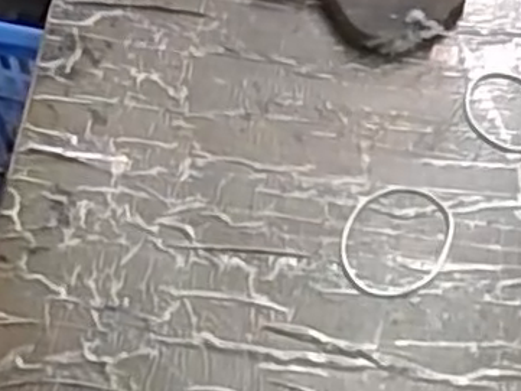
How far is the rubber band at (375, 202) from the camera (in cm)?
41.3
